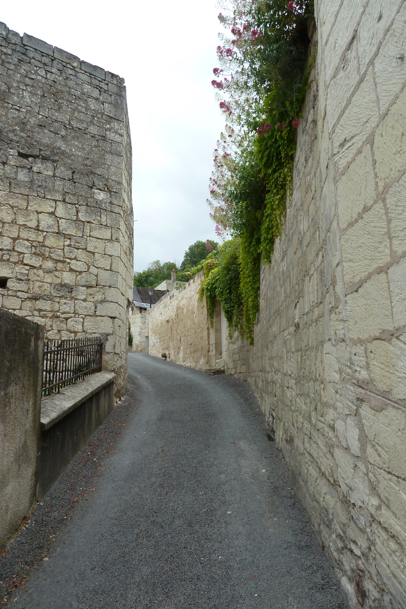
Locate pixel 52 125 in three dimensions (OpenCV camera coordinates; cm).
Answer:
(-246, -294, 598)

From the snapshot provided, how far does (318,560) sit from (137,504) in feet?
5.02

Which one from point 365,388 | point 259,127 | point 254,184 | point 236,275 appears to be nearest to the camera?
point 365,388

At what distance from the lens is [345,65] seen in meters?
1.83

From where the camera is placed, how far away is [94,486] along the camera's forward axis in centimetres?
346

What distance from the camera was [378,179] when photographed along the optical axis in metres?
1.47

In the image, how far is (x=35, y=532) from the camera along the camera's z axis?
2693 millimetres

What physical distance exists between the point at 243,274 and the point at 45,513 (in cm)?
591

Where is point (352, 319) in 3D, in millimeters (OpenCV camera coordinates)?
(750, 74, 1836)

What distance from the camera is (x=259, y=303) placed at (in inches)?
273

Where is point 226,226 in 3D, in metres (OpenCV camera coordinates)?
(0.48, -1.60, 7.44)

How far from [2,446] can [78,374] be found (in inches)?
95.2

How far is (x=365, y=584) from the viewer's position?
1.72 meters

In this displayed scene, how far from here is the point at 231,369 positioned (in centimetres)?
1006

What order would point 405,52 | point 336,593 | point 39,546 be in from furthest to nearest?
point 39,546, point 336,593, point 405,52

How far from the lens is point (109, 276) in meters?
6.28

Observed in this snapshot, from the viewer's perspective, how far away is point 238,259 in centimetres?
944

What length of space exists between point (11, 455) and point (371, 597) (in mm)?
2306

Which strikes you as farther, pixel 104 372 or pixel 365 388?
pixel 104 372

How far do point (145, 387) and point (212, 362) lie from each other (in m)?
3.52

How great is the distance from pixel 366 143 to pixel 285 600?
8.00ft

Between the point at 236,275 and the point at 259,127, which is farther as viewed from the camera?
the point at 236,275
